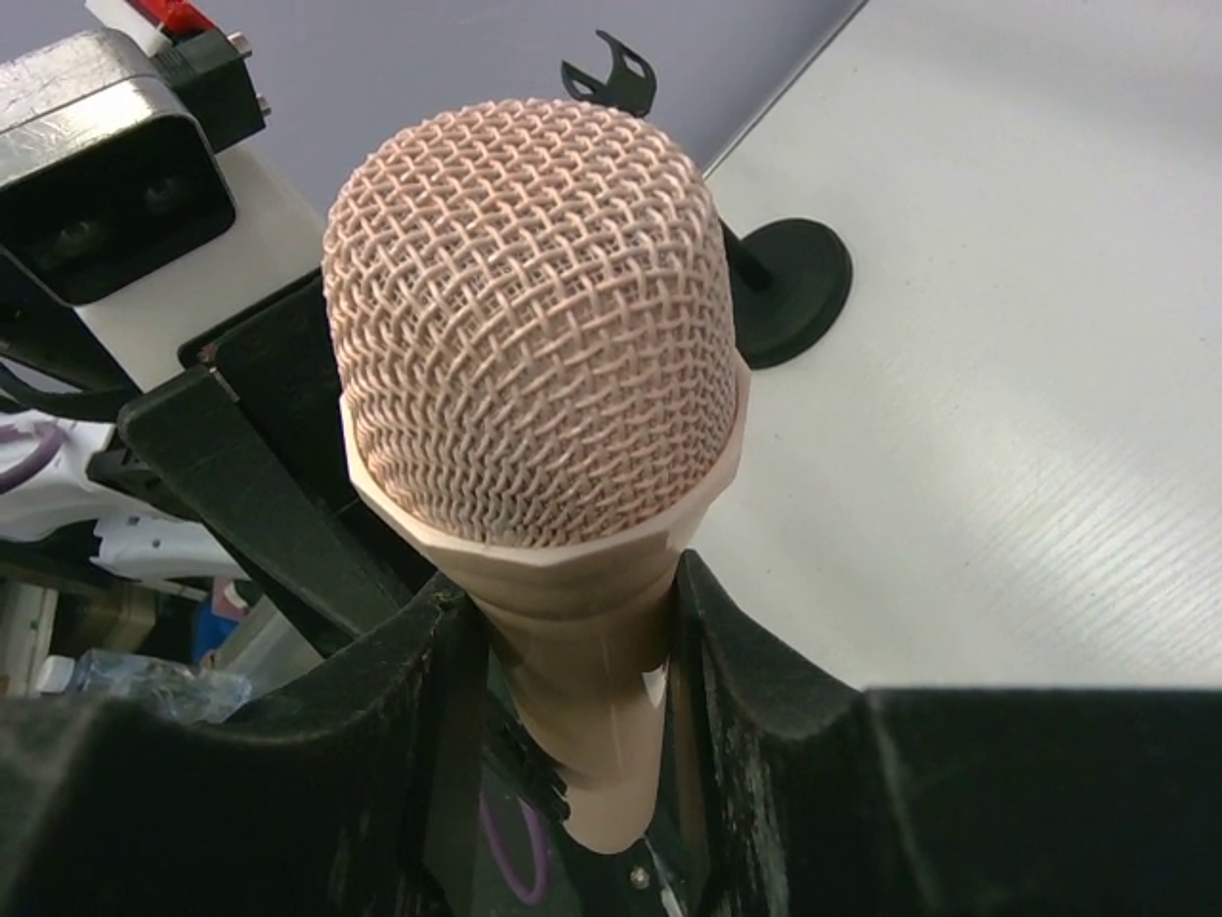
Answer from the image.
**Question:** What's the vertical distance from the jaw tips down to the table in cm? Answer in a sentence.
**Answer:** The tips are 28.0 cm up.

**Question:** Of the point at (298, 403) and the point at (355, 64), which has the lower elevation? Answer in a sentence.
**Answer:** It's the point at (355, 64).

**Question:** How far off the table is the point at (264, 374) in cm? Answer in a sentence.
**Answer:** Its height is 32.7 cm.

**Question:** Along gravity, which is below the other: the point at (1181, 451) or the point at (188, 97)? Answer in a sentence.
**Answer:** It's the point at (1181, 451).

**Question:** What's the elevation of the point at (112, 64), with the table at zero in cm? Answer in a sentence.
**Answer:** It's 37.8 cm up.

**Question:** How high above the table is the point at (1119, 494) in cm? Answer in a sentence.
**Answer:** Its height is 0.0 cm.

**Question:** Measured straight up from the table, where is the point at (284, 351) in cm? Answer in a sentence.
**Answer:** It's 32.6 cm up.

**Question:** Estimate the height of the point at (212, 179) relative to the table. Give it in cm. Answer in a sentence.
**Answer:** It's 35.5 cm up.

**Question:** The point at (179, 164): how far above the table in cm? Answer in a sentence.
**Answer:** Its height is 36.2 cm.

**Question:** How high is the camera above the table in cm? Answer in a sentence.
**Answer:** The camera is at 38.4 cm.

